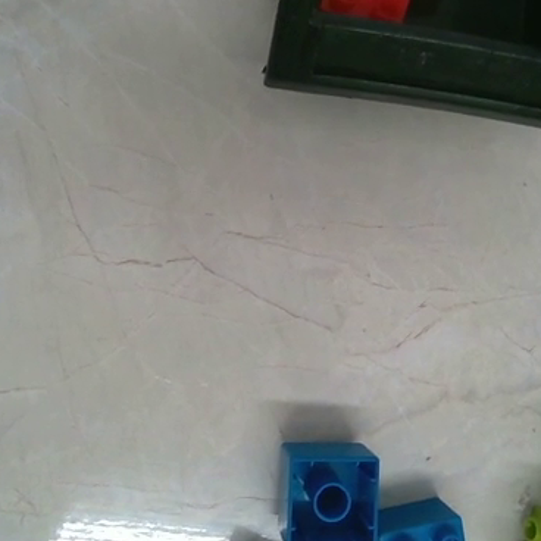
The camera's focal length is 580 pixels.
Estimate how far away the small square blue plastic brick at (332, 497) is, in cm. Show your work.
Actual size ≈ 3.3 cm
Edge pixels: (281, 497), (377, 497)
Size in pixels = 377 − 281 = 96 px
Depth = focal length × actual size ÷ size in pixels = 580 × 3.3 ÷ 96 = 19.9 cm
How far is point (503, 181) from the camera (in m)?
0.238
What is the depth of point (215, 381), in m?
0.216
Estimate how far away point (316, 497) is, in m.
0.198
